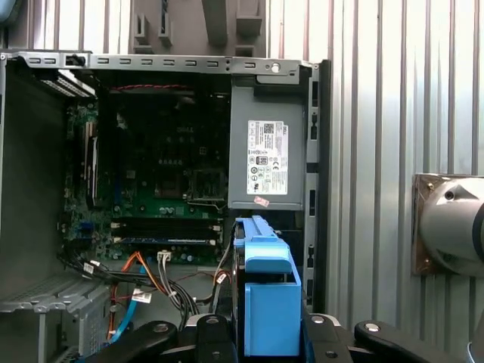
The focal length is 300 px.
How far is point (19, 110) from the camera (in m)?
0.357
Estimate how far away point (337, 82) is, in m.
0.481
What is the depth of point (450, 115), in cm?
48.3
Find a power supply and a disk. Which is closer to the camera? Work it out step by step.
Power supply: pixel (268, 156), depth: about 31.7 cm
Disk: pixel (264, 280), depth: about 11.3 cm
Depths: 11.3 < 31.7
Answer: disk
